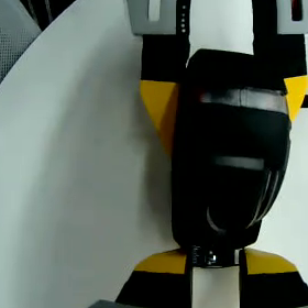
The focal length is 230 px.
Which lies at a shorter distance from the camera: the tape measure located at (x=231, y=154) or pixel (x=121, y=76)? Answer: The nearer one is the tape measure located at (x=231, y=154).
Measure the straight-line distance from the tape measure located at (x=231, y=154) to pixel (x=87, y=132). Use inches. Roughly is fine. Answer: Estimated: 5 inches.
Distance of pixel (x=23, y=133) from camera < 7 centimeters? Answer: No.
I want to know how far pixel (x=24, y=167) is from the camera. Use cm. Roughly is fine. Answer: Around 16 centimeters.
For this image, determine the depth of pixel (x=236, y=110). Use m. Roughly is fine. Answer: Its depth is about 0.07 meters.
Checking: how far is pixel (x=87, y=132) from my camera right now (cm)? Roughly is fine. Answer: Estimated at 17 centimeters.
